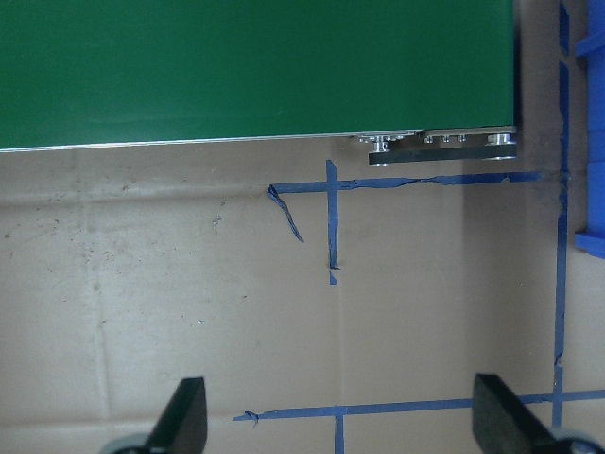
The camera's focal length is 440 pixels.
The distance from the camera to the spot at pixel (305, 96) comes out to 368 millimetres.
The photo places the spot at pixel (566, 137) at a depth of 449 millimetres.
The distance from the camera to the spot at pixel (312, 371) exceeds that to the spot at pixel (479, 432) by 330 millimetres.
